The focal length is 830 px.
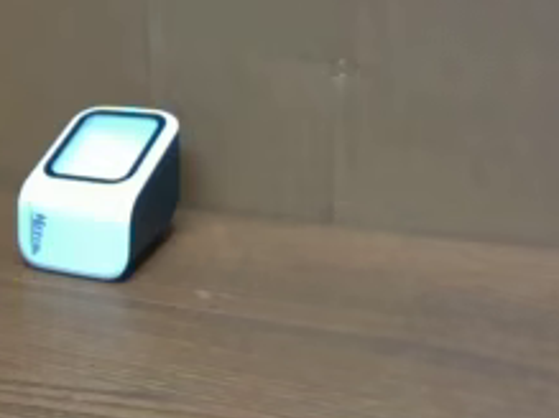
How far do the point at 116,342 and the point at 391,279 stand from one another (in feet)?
0.626

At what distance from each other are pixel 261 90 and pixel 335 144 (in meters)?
0.068

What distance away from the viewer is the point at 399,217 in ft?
2.120

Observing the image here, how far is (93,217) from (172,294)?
0.074m

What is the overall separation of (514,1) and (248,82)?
183mm

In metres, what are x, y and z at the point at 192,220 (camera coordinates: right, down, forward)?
(-0.070, 0.009, 0.661)

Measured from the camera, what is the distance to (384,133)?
2.056 ft

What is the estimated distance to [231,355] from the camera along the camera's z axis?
47.8cm

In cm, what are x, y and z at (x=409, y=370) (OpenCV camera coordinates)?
(6.7, 8.8, 47.2)

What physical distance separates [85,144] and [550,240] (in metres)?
0.330

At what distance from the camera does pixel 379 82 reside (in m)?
0.614

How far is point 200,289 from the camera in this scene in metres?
0.554

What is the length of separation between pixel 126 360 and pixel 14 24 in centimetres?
34.6

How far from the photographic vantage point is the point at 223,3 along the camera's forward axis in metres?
0.622

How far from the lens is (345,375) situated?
1.522 ft

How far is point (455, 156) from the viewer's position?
0.619 metres

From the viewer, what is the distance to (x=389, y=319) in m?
0.522

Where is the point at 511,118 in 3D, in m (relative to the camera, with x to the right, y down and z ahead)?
(0.148, -0.059, 0.600)
